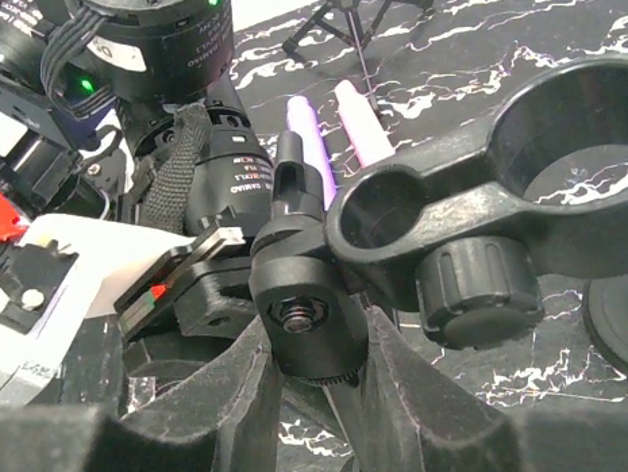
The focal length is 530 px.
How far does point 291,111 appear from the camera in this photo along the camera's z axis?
0.553 metres

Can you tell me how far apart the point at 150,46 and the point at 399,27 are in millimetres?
497

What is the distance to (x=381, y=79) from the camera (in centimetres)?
57.7

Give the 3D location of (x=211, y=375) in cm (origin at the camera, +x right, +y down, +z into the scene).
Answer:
(-1.8, 2.5, 9.4)

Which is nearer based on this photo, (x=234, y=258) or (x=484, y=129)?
(x=484, y=129)

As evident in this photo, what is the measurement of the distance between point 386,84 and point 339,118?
2.51 inches

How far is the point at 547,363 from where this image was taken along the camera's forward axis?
37.1 centimetres

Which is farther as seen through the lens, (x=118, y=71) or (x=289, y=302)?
(x=118, y=71)

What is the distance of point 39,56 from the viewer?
0.221 metres

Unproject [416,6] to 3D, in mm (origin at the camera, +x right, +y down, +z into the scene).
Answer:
(121, -270, 623)

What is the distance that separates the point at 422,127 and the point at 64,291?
42.8 cm

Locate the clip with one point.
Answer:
[531,177]

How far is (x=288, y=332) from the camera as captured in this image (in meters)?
0.103

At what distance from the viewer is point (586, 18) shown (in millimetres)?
533

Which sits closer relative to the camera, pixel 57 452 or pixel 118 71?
pixel 57 452

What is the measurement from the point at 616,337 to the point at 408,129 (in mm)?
272

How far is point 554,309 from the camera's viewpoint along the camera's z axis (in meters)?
0.390

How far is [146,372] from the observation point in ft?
0.670
